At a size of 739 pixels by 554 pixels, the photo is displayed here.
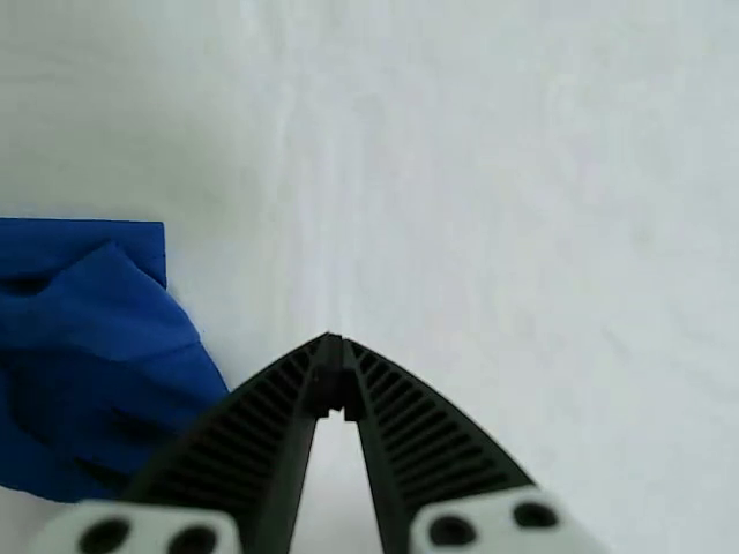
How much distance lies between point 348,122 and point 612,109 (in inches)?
3.38

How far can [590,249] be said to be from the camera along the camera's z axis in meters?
0.18

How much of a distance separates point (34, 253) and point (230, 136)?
0.08 m

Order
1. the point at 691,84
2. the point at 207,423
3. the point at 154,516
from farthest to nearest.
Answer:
1. the point at 691,84
2. the point at 207,423
3. the point at 154,516

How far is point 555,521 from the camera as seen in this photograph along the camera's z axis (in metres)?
0.07

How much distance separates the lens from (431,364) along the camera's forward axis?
7.55 inches

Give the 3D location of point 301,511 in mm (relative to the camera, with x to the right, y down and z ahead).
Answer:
(-27, 93, 207)

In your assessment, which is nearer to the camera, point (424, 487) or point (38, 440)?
point (424, 487)

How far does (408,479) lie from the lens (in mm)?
84

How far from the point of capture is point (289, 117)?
176 millimetres

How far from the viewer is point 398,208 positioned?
0.18m

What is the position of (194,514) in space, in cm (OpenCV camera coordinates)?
(-2.4, 3.3, 7.3)

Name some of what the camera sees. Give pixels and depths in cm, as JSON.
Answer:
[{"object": "blue shirt", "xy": [87, 345], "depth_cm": 17.3}]

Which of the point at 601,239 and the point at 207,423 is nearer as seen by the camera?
the point at 207,423

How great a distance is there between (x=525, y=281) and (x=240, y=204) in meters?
0.10

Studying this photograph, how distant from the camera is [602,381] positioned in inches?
7.46

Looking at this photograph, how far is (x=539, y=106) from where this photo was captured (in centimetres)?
17.0

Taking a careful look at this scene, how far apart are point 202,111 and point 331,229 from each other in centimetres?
5.9
